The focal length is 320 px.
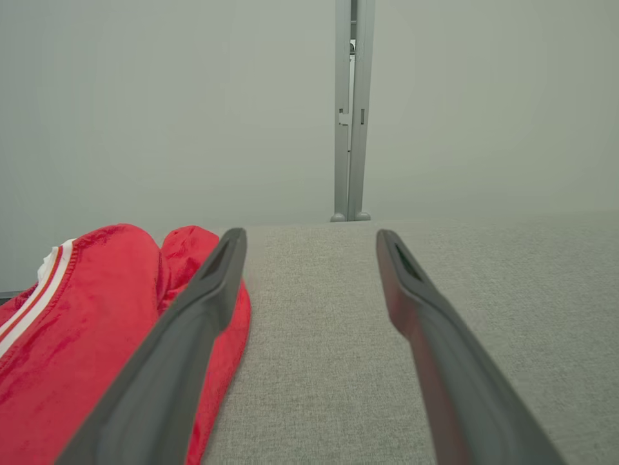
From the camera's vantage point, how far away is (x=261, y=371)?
254 mm

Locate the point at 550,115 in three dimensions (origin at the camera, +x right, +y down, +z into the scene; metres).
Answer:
(0.597, -0.288, 0.766)

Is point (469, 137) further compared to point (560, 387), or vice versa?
point (469, 137)

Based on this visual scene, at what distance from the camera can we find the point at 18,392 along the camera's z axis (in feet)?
0.654

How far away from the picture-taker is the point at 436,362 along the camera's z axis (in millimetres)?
68

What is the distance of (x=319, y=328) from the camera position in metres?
0.290

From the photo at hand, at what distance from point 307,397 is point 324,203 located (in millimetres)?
617

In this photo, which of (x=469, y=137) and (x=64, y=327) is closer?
(x=64, y=327)

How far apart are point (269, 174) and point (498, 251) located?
52.6 cm

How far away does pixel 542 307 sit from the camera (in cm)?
30.5

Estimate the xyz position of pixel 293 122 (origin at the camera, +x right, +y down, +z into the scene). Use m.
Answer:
(-0.037, -0.254, 0.717)

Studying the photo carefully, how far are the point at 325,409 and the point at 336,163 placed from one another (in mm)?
623

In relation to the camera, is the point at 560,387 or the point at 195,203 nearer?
the point at 560,387

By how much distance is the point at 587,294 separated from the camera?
1.050 ft

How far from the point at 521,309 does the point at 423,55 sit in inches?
23.45

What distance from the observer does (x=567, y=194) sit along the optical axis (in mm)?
875

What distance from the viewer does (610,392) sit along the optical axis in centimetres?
22.9

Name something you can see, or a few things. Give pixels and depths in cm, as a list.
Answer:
- garment (77, 342): 22.3 cm
